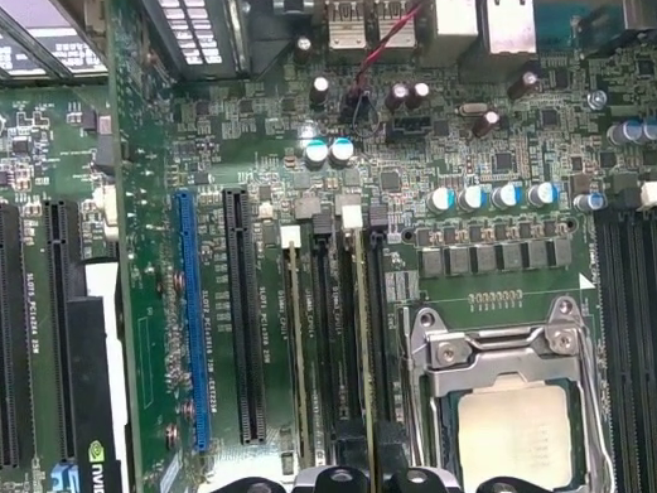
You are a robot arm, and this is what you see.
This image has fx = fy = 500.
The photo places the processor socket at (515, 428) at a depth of 18.4 cm.
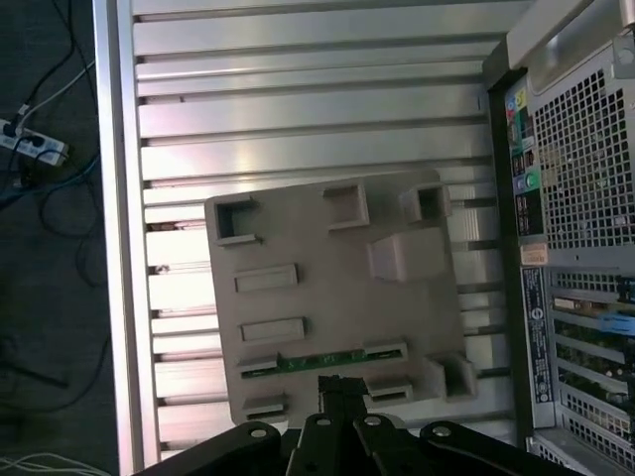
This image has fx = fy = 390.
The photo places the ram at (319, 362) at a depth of 34.4 cm.
